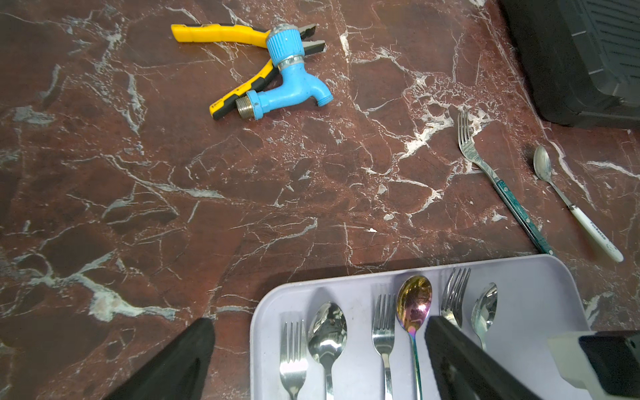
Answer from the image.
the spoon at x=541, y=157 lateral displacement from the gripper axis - 31.6 cm right
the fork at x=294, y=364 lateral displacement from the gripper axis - 2.2 cm left
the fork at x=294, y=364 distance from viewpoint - 19.9 cm
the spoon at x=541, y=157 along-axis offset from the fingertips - 24.7 cm
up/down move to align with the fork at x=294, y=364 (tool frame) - 12.5 cm down
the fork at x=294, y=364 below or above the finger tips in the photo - below
